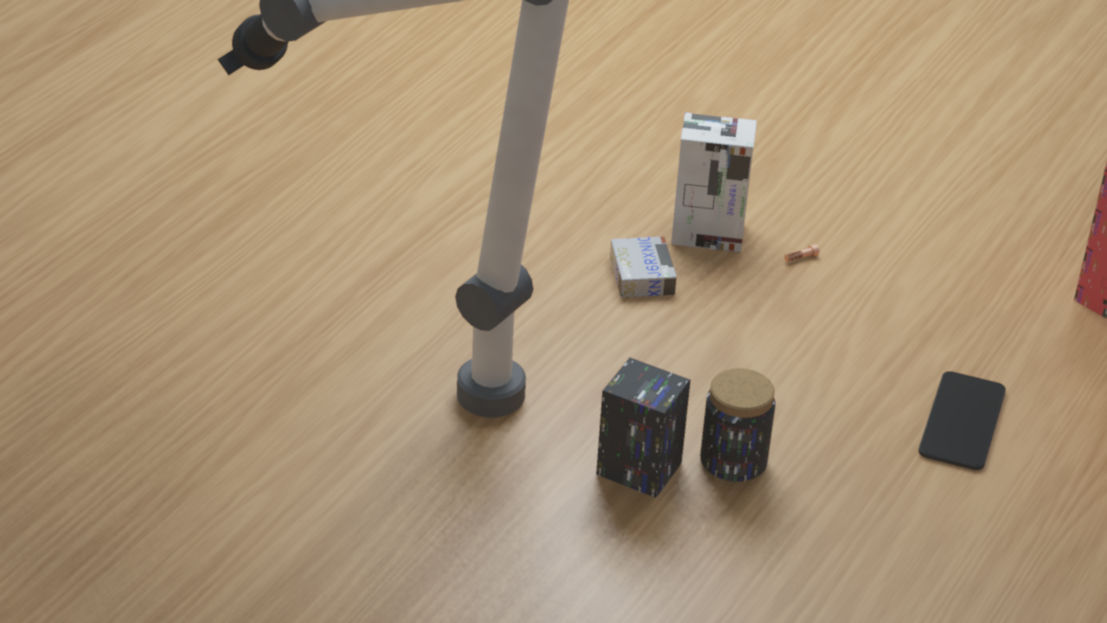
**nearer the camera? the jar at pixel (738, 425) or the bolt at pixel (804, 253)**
Looks like the jar.

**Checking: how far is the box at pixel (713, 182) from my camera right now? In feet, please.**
Roughly 9.3 feet.

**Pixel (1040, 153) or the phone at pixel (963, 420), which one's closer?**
Pretty sure it's the phone at pixel (963, 420).

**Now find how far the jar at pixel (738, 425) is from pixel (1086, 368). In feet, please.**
They're about 1.7 feet apart.

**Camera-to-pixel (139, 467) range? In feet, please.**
It's 8.3 feet away.

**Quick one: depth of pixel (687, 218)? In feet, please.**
I'd say 9.4 feet.

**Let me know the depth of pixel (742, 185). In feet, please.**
Depth: 9.3 feet.

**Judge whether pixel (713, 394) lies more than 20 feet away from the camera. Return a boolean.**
false

